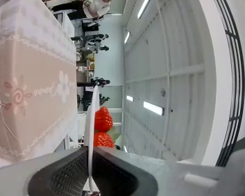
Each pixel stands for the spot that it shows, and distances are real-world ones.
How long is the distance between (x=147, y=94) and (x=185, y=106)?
1903 mm

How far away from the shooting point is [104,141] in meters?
0.132

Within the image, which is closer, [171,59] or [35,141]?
[35,141]

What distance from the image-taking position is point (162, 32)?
276.1 centimetres

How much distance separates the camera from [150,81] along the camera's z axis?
12.494 ft

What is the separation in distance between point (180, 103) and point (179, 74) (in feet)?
2.118

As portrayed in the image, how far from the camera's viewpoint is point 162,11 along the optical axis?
248.4cm

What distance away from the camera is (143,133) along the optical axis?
13.829 ft

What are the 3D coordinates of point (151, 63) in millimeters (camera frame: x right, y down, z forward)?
(1029, -1157, 3616)

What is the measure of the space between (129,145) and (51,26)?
17.844 ft

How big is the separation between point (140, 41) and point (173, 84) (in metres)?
2.654

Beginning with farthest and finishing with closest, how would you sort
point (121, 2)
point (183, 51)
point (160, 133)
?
point (121, 2) > point (160, 133) > point (183, 51)

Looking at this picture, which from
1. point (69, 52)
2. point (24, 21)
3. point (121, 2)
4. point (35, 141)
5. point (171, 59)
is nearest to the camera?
point (24, 21)

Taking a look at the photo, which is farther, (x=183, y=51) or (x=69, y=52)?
(x=183, y=51)

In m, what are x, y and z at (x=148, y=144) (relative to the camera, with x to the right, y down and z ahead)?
(1.007, 1.649, 3.765)

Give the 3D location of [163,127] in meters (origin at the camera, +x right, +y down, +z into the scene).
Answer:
(1.200, 0.835, 3.058)

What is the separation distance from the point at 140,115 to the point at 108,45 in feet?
11.565

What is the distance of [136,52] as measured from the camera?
4.704 m

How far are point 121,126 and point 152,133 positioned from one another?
6.284 feet

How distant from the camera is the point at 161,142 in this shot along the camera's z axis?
9.883ft

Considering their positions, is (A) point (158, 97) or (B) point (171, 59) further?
(A) point (158, 97)

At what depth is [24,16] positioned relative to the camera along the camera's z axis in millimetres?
158

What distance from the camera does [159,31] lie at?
9.535 feet
